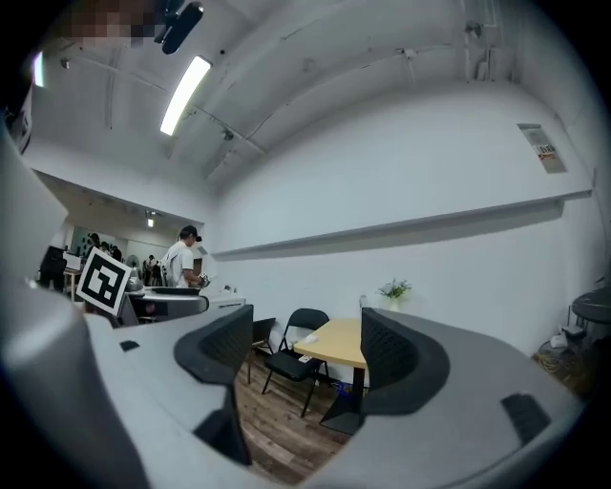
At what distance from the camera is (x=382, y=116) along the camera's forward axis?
110.6cm

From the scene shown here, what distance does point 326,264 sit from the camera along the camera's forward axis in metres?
1.339

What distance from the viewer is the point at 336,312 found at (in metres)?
1.181

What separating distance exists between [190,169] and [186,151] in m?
0.443

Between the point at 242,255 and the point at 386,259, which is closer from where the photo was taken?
the point at 386,259

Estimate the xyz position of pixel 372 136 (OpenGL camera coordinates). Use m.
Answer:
(0.652, 0.997, -1.141)

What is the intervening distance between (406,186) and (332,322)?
3.949 feet

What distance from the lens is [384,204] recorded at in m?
0.993

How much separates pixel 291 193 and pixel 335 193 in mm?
548

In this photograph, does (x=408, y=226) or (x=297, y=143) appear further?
(x=297, y=143)

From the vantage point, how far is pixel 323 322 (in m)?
1.144

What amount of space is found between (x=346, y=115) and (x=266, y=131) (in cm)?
112.4

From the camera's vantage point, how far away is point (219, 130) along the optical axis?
180.5 cm

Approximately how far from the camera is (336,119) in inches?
56.73

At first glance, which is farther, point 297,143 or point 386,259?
point 297,143

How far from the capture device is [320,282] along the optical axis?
1338 millimetres

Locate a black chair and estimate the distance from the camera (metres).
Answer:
(292, 359), 0.954 metres

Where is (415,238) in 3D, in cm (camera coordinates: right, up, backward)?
(85.3, 0.8, -95.3)
